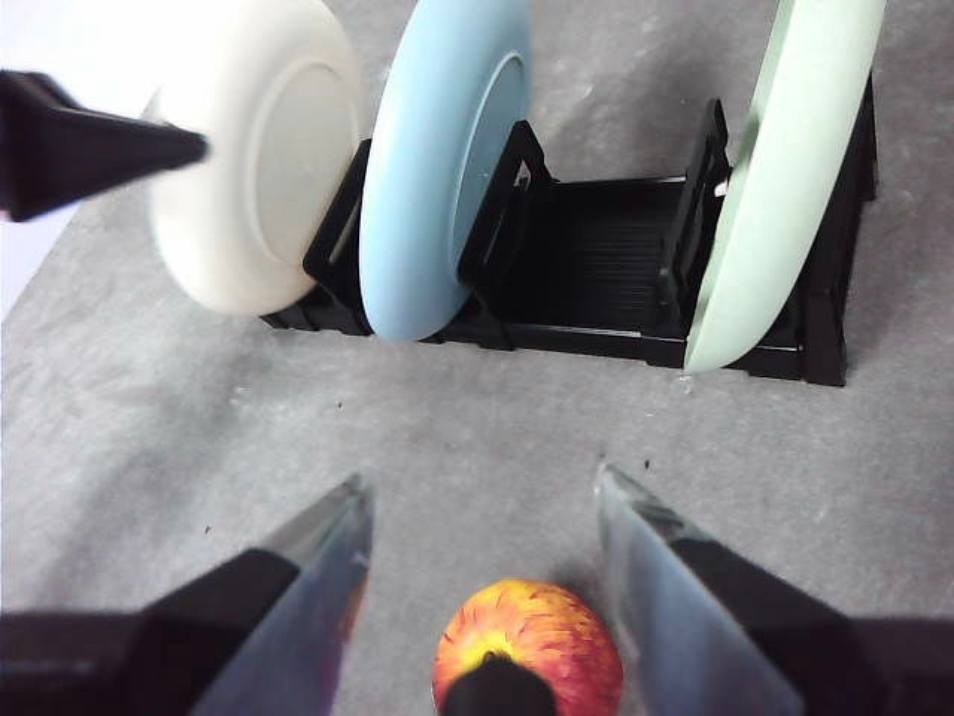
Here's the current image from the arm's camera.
How big is the gap between the gripper tips and the plate seen at (455, 97)? Round it. About 19 centimetres
Compute the x-y correction (gripper frame, no approach) needed to point the gripper at the apple seen at (528, 622). Round it. Right 2 centimetres; down 12 centimetres
